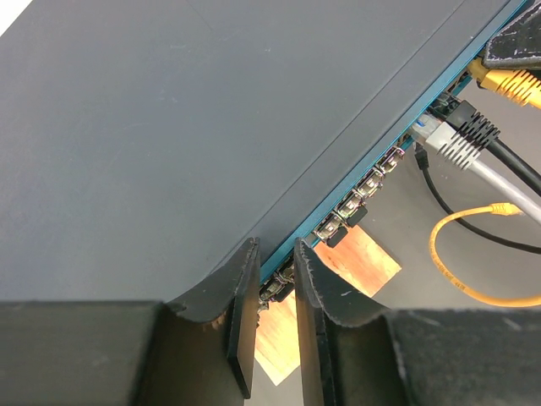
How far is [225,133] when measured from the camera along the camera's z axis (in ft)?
0.57

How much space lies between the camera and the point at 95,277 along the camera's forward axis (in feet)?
0.59

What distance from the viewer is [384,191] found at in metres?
0.46

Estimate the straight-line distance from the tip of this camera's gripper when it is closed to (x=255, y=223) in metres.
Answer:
0.02

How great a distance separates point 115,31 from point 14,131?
10.0cm

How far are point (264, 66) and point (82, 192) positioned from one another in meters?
0.13

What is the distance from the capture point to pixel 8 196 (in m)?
0.22

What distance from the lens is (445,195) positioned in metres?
0.44

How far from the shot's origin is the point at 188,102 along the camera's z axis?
18.5 cm

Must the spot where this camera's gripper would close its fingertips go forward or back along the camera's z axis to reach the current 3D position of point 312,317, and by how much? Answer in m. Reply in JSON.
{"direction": "back", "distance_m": 0.084}

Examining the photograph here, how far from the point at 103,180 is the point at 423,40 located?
185 millimetres

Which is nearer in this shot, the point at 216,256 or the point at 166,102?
the point at 216,256

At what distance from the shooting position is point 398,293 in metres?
0.42

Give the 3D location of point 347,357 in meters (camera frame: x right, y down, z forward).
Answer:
(0.010, 0.020, 0.043)

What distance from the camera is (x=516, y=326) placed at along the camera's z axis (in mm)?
32

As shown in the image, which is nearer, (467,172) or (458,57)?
(458,57)

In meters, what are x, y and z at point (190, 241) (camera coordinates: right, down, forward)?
(-0.042, 0.019, 0.165)

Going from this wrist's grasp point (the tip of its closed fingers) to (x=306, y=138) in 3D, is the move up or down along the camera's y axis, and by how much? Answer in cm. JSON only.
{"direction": "up", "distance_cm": 5.1}

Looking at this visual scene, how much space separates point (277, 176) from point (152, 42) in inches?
4.97

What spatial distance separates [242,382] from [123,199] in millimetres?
141

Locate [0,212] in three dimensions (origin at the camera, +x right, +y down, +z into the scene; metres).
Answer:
(-0.180, 0.006, 0.215)

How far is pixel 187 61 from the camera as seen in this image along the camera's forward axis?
19.3 centimetres

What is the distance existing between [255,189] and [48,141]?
6.05 inches

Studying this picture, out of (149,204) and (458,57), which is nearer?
(458,57)

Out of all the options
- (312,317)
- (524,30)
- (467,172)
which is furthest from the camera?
(467,172)

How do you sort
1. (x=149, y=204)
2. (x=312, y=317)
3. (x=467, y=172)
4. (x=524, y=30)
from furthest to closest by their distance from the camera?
(x=467, y=172), (x=149, y=204), (x=524, y=30), (x=312, y=317)

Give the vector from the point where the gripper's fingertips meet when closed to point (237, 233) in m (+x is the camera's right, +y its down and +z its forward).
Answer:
(-0.019, -0.005, 0.009)
